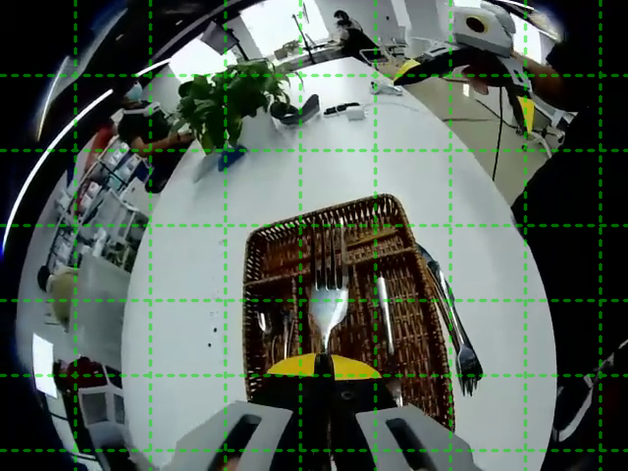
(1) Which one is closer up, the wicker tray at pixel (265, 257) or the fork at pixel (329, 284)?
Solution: The fork
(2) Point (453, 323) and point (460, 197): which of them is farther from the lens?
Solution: Point (460, 197)
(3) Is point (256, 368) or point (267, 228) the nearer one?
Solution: Point (256, 368)
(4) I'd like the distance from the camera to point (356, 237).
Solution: Approx. 32.2 centimetres
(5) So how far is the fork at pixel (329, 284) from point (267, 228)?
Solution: Approx. 22.9 centimetres
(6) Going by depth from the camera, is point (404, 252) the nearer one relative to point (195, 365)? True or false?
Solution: True
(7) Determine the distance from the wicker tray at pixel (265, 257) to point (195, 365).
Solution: Approx. 27.0 centimetres
